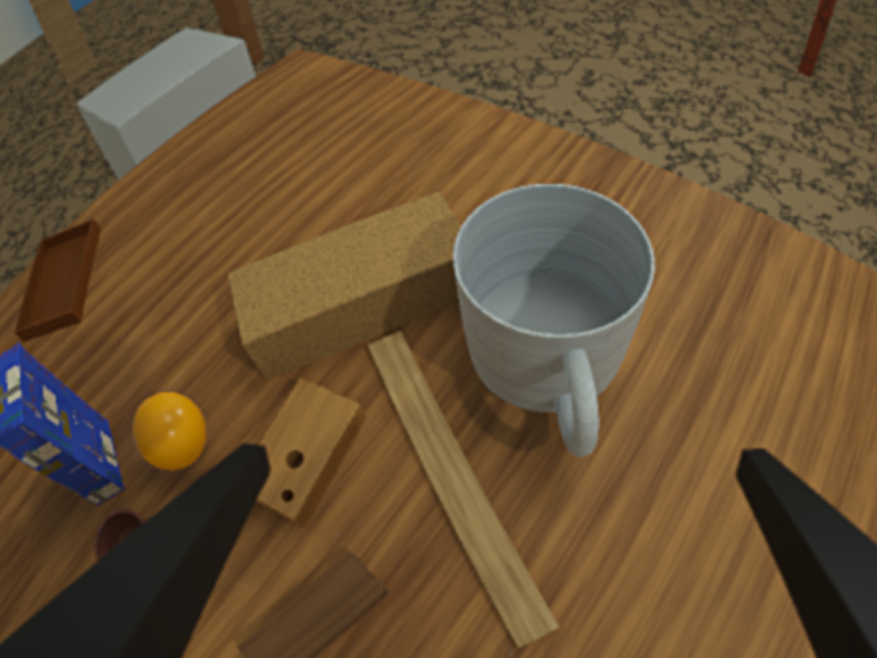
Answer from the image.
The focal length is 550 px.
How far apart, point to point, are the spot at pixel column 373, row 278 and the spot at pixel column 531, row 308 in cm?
Around 8.5 centimeters

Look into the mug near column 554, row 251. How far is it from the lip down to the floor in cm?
Around 6.5 centimeters

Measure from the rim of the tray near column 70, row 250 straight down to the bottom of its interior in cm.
Around 1.0 centimeters

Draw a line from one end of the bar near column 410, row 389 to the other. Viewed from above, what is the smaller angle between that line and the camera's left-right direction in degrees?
Around 66°

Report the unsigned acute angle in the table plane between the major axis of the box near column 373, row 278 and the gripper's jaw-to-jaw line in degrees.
Around 27°

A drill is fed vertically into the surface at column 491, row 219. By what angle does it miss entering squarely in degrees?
Around 90°

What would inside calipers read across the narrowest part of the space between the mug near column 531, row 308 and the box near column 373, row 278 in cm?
Around 0.5 centimeters

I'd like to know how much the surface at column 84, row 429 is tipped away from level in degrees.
Around 90°

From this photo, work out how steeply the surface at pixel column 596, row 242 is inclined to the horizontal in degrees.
Around 89°

